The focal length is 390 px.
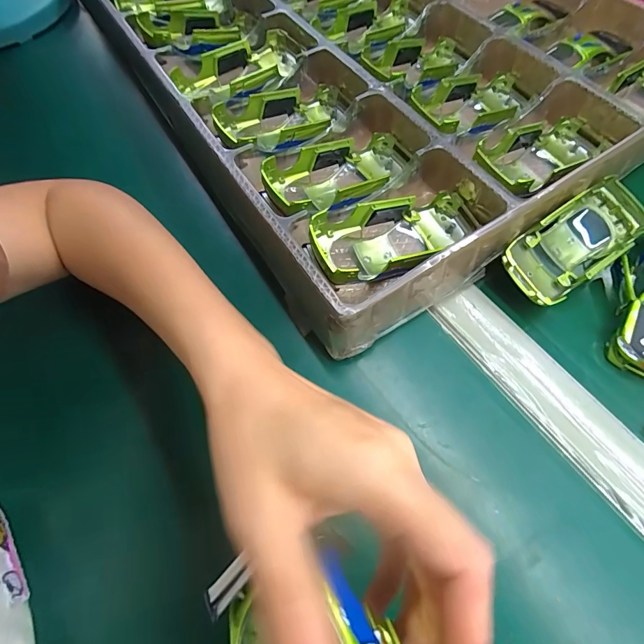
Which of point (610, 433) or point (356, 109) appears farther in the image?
point (356, 109)

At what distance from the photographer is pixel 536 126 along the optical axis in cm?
31.2

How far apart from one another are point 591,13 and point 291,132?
0.37m

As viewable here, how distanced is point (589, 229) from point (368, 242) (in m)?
0.19

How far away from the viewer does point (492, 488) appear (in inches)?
9.70

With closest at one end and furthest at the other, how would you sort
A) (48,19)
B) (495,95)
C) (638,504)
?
(638,504), (495,95), (48,19)

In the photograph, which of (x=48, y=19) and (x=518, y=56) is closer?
(x=518, y=56)

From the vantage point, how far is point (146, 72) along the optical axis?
0.36 m

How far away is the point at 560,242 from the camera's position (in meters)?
0.31

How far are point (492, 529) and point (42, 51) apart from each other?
744 millimetres

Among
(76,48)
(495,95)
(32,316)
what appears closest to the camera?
(32,316)

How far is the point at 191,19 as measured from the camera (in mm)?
399

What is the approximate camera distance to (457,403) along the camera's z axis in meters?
0.26

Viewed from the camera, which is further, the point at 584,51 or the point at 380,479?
the point at 584,51

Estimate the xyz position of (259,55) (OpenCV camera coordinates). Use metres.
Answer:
(-0.064, -0.277, 0.383)

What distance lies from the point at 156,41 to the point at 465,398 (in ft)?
1.33

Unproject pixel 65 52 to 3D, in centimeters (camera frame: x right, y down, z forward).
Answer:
(-35.6, -37.6, 52.0)

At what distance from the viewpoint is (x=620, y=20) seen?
1.244 ft

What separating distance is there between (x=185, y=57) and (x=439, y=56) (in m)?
0.27

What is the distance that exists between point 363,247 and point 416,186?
0.08 metres

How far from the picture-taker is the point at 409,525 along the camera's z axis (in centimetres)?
12.3

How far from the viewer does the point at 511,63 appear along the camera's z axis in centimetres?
35.0

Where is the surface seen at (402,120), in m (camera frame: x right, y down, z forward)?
(0.072, -0.181, 0.333)
